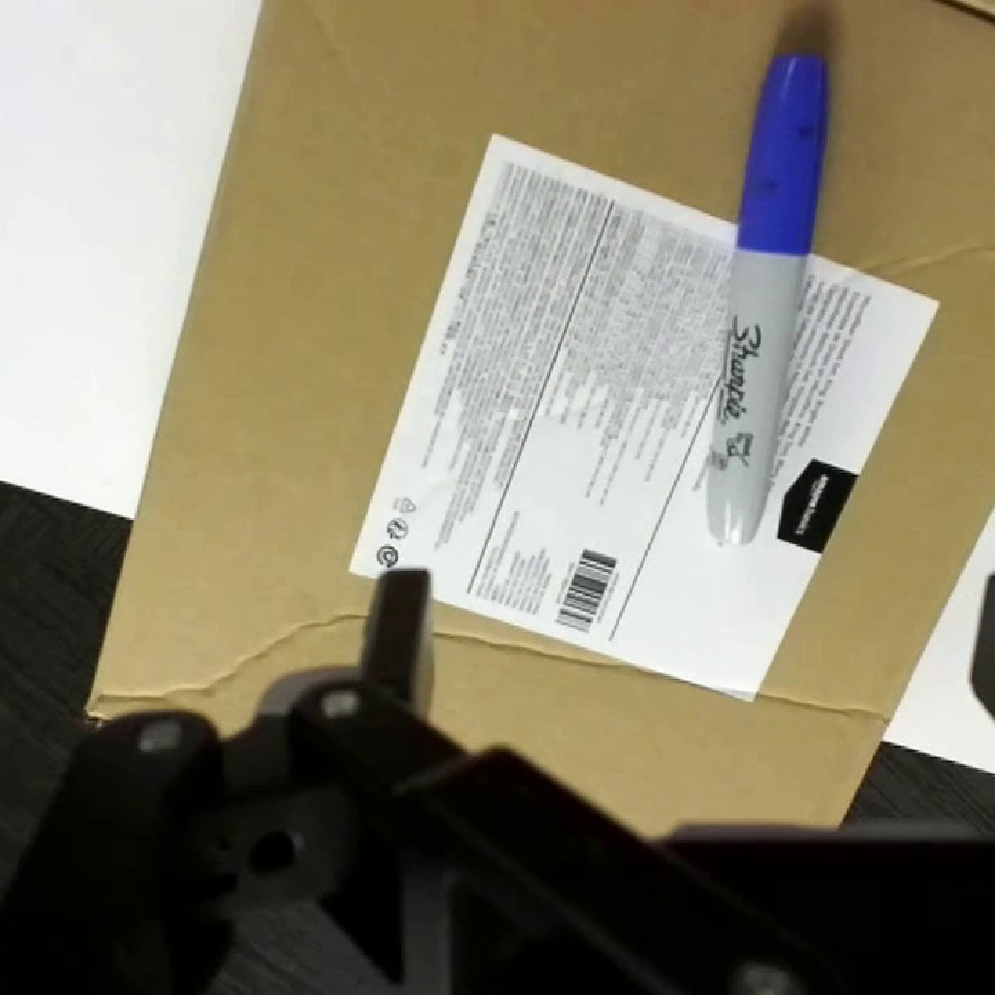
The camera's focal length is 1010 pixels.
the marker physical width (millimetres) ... 19
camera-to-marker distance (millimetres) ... 280
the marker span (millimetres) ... 136
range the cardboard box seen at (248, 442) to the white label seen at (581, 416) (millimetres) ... 100
